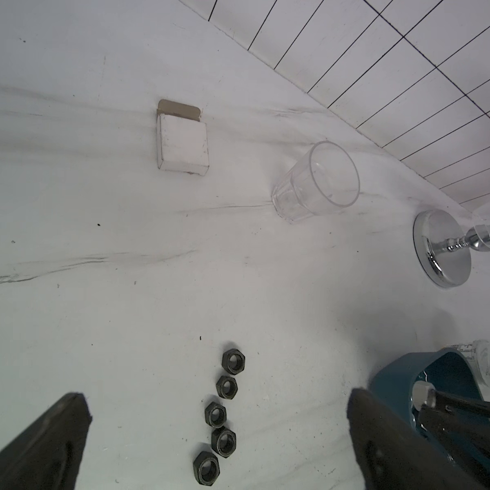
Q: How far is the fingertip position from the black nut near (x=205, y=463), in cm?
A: 24.6cm.
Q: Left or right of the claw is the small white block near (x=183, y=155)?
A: Left.
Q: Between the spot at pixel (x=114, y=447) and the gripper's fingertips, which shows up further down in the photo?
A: The spot at pixel (x=114, y=447).
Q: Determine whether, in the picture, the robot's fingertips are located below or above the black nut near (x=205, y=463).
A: Above.
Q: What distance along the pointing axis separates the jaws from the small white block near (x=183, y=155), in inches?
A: 11.2in.
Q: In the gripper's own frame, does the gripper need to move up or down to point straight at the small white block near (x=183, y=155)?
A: Up.
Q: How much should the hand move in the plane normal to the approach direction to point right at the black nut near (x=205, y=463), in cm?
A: Left 0.1cm and down 22.7cm.
